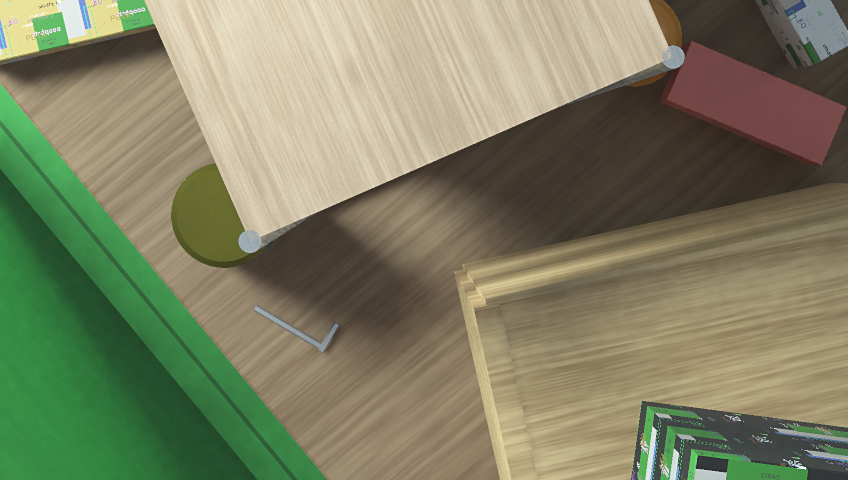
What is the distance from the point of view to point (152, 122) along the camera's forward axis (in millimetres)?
1677

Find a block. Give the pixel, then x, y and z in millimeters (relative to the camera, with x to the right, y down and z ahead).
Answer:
[753,104], at (216, -89, 1635)

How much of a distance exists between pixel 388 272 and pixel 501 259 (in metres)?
0.09

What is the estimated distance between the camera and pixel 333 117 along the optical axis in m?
1.00

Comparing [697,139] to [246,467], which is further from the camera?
[246,467]

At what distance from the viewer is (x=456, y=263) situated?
1.68 meters

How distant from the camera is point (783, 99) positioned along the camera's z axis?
5.365 feet

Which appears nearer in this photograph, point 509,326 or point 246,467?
point 509,326

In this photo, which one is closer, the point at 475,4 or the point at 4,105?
the point at 475,4

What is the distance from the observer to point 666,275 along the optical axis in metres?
1.26

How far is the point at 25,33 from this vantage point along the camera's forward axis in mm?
1637

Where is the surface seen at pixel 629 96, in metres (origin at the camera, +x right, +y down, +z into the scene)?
(0.138, -0.097, 1.680)

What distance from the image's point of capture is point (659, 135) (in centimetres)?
168.1

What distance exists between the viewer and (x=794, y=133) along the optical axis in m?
1.64

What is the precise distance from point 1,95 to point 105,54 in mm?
879

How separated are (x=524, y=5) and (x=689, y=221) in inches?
23.84

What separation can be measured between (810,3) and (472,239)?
276 mm

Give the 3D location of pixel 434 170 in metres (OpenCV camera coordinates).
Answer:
(0.007, -0.047, 1.680)
